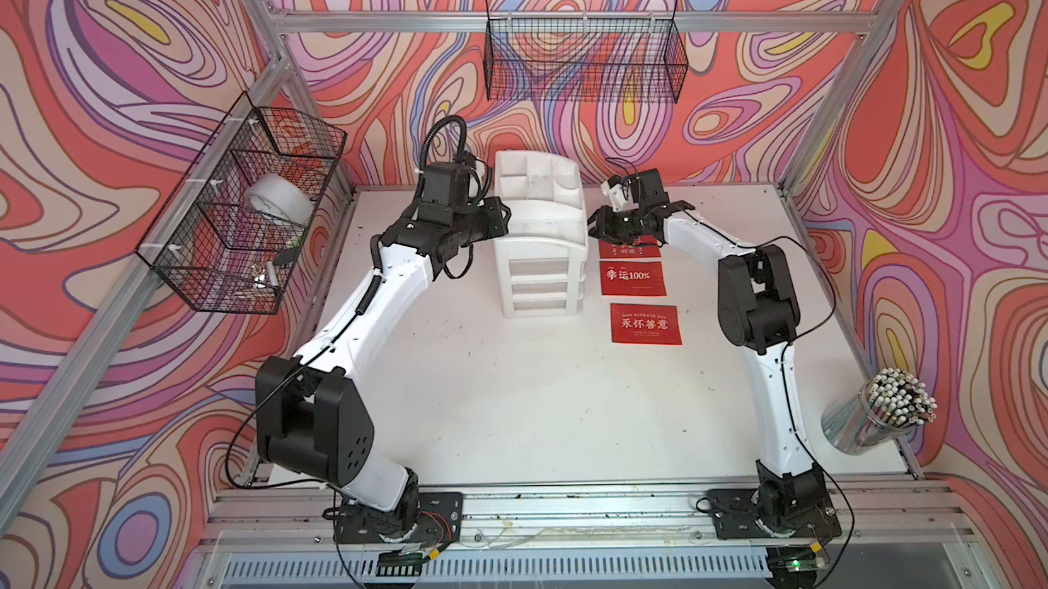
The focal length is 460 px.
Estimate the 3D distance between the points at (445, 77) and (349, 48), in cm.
20.1
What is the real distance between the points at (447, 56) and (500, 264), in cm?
48.1
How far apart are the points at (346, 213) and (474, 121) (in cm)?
43.1
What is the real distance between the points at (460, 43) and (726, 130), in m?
0.669
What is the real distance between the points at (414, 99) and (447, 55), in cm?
14.3
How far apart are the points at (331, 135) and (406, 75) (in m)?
0.243
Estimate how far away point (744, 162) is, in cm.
122.4
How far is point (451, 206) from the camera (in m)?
0.631
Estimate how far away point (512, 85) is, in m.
1.054
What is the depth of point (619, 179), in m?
1.004
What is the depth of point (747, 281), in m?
0.628
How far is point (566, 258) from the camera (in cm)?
83.2
